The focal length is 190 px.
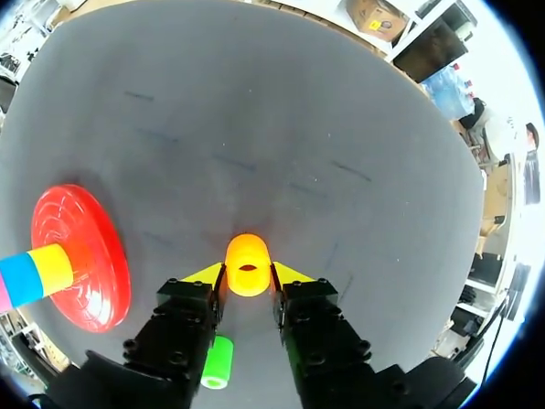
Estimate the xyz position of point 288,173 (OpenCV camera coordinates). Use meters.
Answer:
(0.013, -0.025, 0.158)

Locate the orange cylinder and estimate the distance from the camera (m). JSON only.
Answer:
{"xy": [247, 266], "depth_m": 0.104}

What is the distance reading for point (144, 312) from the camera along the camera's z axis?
141 millimetres

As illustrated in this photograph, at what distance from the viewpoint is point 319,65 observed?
0.16 meters

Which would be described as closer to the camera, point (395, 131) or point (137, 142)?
point (137, 142)

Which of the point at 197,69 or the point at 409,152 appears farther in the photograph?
the point at 409,152

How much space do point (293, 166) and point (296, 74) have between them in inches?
3.71

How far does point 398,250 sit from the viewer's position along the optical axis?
0.593 feet

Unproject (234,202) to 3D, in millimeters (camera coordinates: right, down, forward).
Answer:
(-30, -1, 152)

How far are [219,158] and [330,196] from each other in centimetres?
10.0

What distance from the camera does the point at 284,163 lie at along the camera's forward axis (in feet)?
0.52

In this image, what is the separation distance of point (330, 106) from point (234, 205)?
128 millimetres

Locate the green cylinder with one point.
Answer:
(217, 362)

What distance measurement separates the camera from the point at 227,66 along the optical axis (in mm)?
145

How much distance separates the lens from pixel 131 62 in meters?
0.13

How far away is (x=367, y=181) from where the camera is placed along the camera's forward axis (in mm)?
170

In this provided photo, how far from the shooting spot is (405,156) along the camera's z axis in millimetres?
178

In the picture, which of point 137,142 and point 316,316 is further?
point 137,142

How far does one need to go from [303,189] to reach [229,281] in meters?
0.10
